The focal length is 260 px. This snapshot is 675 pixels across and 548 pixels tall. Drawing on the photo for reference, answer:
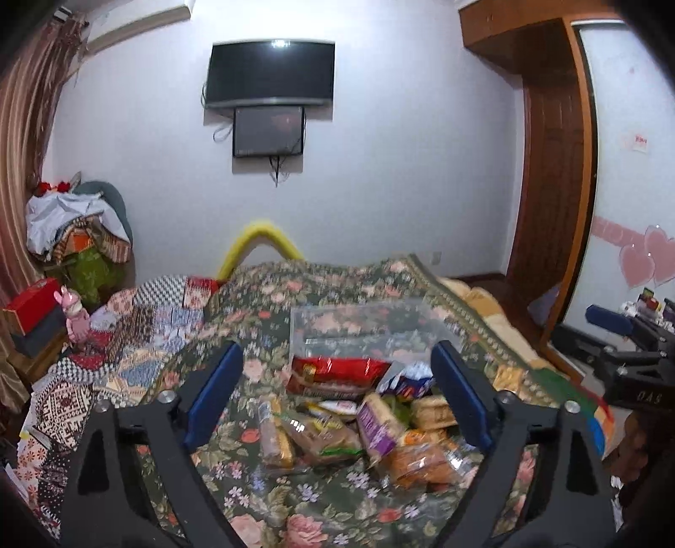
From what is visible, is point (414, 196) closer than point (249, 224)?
No

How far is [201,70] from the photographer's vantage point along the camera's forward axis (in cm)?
101.8

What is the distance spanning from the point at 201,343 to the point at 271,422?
0.849 feet

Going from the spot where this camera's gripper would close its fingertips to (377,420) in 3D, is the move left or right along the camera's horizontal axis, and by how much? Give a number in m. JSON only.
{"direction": "right", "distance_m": 0.040}

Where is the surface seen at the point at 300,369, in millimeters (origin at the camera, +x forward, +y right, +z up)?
(284, -44, -113)

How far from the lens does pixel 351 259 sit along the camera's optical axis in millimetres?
1733

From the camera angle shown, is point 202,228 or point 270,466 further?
point 202,228

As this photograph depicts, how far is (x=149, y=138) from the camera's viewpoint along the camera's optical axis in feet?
3.566

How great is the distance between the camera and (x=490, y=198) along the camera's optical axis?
6.091ft

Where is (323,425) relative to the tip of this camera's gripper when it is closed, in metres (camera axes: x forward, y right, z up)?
(0.124, -0.017, -0.136)

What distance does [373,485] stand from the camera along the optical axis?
206mm

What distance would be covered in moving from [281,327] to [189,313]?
54.8 centimetres

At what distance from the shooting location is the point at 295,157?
1.390m

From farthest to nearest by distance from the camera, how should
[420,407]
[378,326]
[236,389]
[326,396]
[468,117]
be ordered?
[468,117] → [378,326] → [236,389] → [326,396] → [420,407]

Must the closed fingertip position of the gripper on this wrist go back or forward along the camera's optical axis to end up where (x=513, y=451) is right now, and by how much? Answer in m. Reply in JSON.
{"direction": "back", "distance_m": 0.082}

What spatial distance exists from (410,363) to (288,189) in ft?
4.223

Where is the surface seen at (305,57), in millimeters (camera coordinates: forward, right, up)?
(1095, -187, 1232)

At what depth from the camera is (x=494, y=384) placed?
1.011ft

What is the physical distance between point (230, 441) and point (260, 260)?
4.487 feet

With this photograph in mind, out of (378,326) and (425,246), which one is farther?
(425,246)

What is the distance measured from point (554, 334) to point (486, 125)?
162.5 cm

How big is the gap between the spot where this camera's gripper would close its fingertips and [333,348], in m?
0.350

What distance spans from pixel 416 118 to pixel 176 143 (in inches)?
59.79

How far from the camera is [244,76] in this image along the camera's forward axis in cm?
105.8

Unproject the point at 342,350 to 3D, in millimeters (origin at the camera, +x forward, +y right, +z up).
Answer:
(459, 8, -142)

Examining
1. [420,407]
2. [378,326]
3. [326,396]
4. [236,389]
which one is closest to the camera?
[420,407]

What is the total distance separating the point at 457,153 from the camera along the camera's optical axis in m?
1.630
